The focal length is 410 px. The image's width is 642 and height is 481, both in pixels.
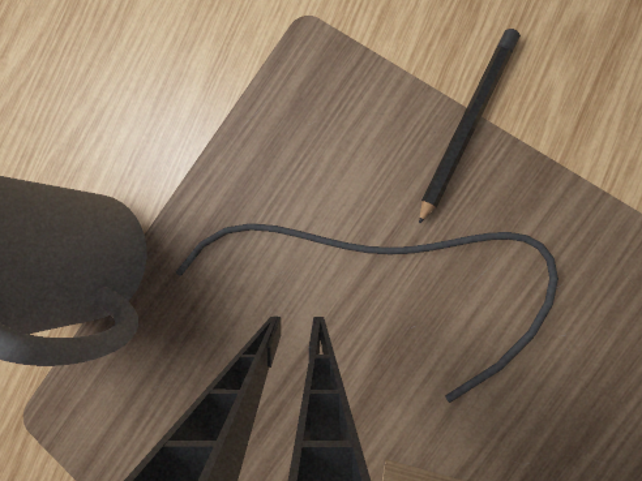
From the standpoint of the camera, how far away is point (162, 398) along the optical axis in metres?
0.236

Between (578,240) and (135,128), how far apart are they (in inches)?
9.89

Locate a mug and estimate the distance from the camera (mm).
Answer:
[28,267], 170 mm

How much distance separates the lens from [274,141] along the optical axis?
22.5cm

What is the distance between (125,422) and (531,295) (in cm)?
22.8

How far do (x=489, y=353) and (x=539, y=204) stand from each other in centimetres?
7.8

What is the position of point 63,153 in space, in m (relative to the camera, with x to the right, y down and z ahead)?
(-0.158, -0.054, 0.256)

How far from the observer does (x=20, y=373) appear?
0.257 metres

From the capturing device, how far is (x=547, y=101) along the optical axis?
19.4 cm

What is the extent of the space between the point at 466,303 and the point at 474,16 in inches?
5.91

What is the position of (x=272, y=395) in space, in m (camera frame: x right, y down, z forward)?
(-0.025, 0.081, 0.222)

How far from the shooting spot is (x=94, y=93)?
9.94 inches

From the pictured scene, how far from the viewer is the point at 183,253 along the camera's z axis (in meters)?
0.236

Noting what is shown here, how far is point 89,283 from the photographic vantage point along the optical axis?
0.203 metres

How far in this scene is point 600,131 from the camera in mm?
189

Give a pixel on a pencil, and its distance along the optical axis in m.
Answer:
[469, 121], 0.195 m
